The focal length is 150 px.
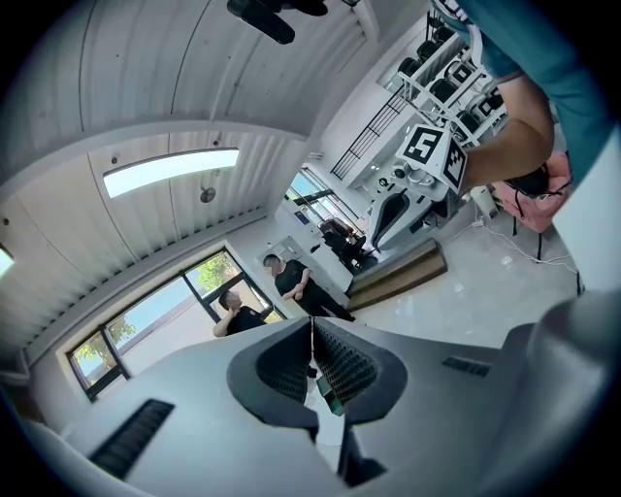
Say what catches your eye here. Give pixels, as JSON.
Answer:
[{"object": "green box", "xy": [327, 393]}]

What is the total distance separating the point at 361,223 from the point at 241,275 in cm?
566.1

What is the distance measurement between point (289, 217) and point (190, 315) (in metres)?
3.375

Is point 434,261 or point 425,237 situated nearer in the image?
point 434,261

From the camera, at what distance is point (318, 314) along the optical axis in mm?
2141

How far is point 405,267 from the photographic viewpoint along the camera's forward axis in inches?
86.53

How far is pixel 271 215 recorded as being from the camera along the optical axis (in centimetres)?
377.8

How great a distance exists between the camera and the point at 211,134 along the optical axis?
125.1 centimetres

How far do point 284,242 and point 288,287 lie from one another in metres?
1.157

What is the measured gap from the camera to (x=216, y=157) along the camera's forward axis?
1195 millimetres

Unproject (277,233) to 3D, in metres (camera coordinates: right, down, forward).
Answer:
(-0.842, -0.351, 3.612)

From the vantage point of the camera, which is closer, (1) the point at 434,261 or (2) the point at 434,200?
(2) the point at 434,200

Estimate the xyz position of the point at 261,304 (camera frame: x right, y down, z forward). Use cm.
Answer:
(-103.9, 120.8, 290.7)

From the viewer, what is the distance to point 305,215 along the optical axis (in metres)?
4.701

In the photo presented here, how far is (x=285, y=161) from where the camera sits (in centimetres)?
259.4

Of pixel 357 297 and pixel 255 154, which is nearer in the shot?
pixel 255 154

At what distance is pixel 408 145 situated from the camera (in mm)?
179

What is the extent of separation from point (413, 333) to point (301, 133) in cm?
325.9
